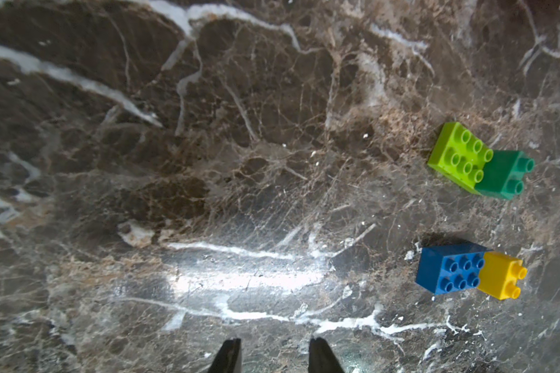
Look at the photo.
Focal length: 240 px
Would the dark-green brick @ <502, 174> appear on the left or right if this photo were shown unmirrored?
Answer:
Right.
Ignoring the half of the frame that the yellow brick @ <500, 274> is in, which half remains to look at, left or right?
Answer:
Left.
Suppose the blue brick @ <450, 269> moved straight down the image without any sideways drift. Would it end up in the right half of the frame?
Answer:
Yes.
In photo terms, if a rope tied to the dark-green brick @ <502, 174> is pulled rightwards, does the dark-green brick @ <502, 174> move away from the centre or toward the centre?
Answer:
Away from the centre.
